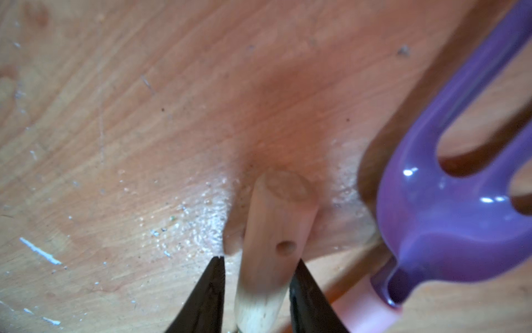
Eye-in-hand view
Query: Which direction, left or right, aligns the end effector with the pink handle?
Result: To center on the pink handle, the arm must translate right.
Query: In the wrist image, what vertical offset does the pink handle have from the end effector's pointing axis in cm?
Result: Relative to where the jaws point in the wrist view, the pink handle is 0.7 centimeters down.
